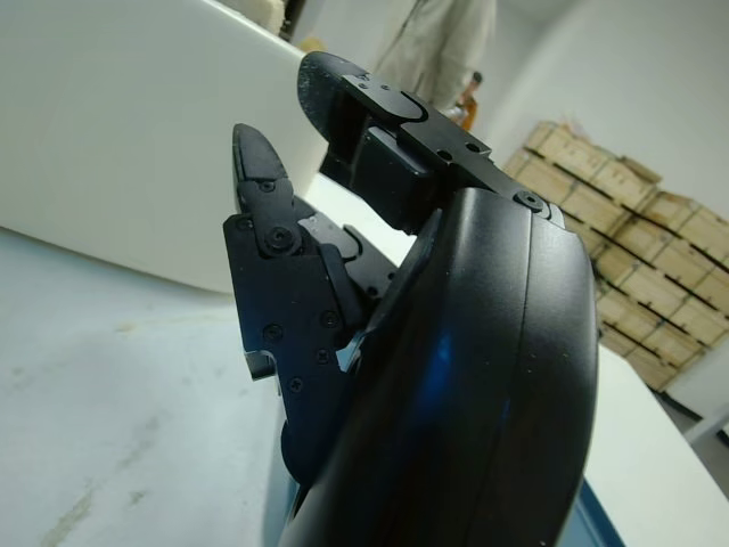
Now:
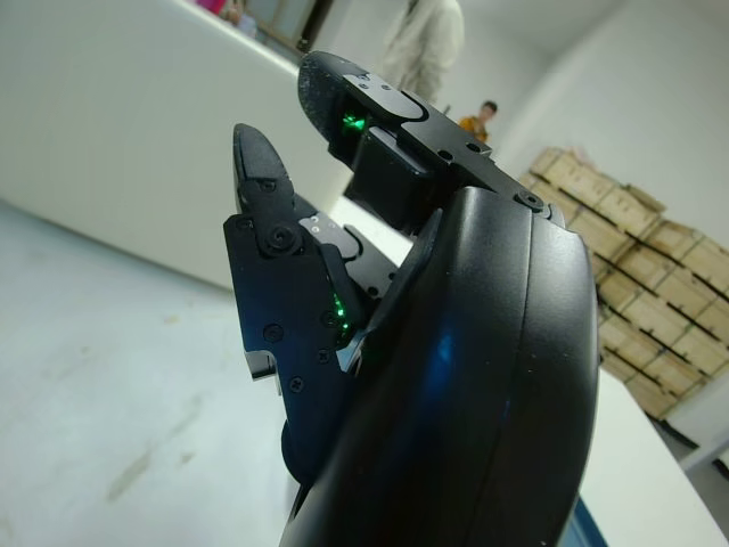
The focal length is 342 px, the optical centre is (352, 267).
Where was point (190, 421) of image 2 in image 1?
[159, 472]
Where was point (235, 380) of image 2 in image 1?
[211, 415]
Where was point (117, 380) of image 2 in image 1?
[72, 431]
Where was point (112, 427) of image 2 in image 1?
[66, 491]
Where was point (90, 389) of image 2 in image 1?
[40, 446]
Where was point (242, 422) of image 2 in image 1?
[219, 466]
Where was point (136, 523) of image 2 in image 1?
out of view
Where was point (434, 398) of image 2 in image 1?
on the gripper
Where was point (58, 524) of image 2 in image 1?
out of view
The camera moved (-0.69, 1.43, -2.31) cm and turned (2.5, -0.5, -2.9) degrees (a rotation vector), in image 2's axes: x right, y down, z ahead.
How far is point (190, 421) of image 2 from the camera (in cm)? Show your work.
Match in image 1: (159, 472)
Lens distortion: small
With the camera's turn undone = (159, 472) rotated by (-2.5, 0.5, 2.9) degrees = (147, 481)
Parallax in y = 481 - 421 = 60 px
Pixels from centre = 481 - 267 = 214 px
Depth = (focal length * move down - pixels from centre * move ahead) / parallax = (342 * 1.43 - 214 * (-2.31)) / 60 = (489.06 - (-494.34)) / 60 = 983.4 / 60 = 16.4 cm
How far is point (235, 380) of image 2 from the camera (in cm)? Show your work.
Match in image 1: (211, 415)
Lens distortion: small
With the camera's turn undone = (211, 415) rotated by (-2.5, 0.5, 2.9) degrees = (204, 425)
Parallax in y = 425 - 380 = 45 px
Pixels from centre = 425 - 267 = 158 px
Depth = (focal length * move down - pixels from centre * move ahead) / parallax = (342 * 1.43 - 158 * (-2.31)) / 45 = (489.06 - (-364.98)) / 45 = 854.04 / 45 = 19.0 cm
